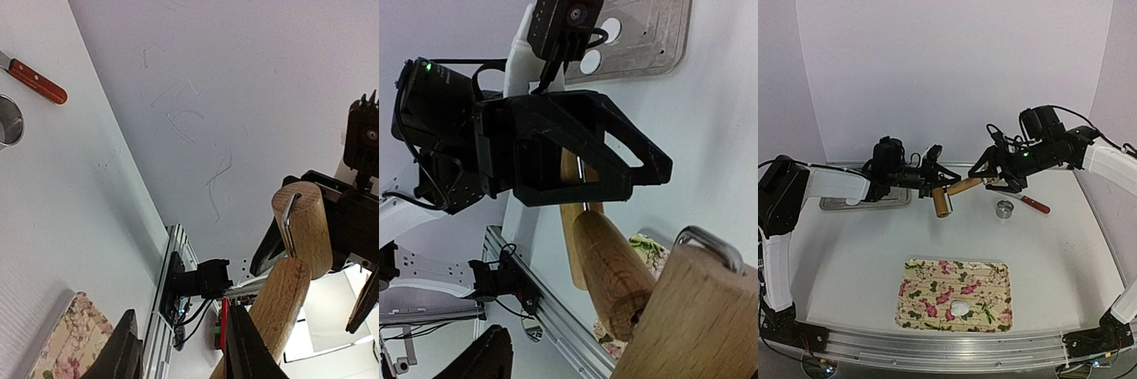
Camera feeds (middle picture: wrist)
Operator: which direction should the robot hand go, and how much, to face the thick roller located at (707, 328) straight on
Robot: Roughly 20 mm right and 39 mm up.
